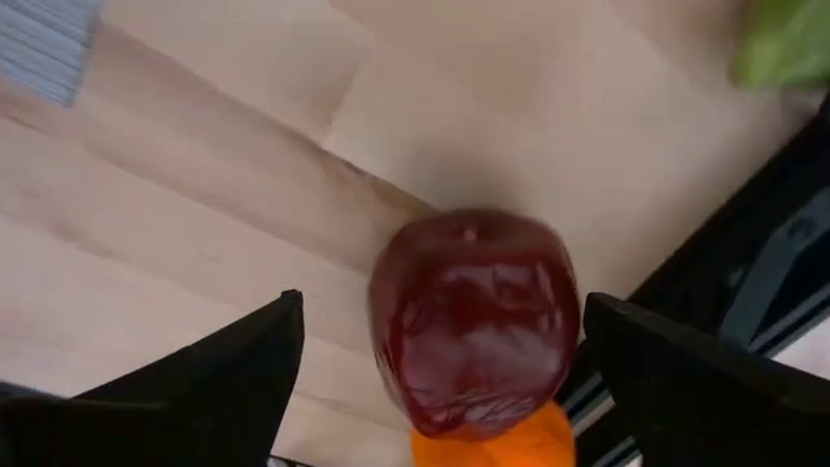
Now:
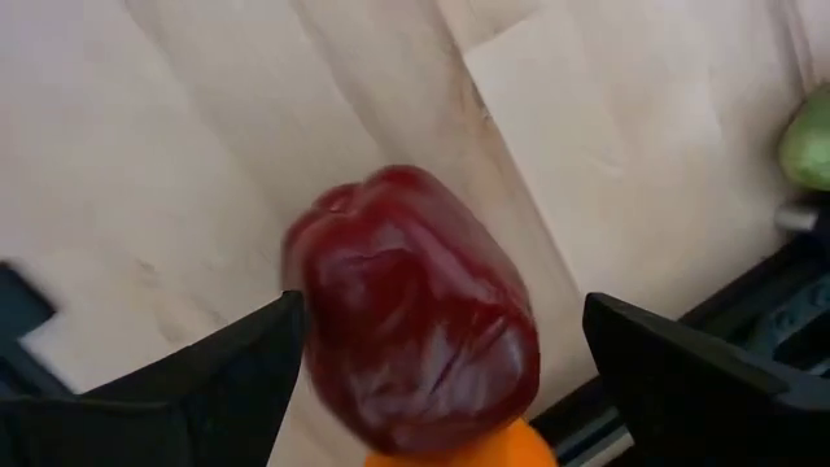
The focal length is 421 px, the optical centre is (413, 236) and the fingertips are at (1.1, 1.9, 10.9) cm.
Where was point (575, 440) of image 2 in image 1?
[579, 396]
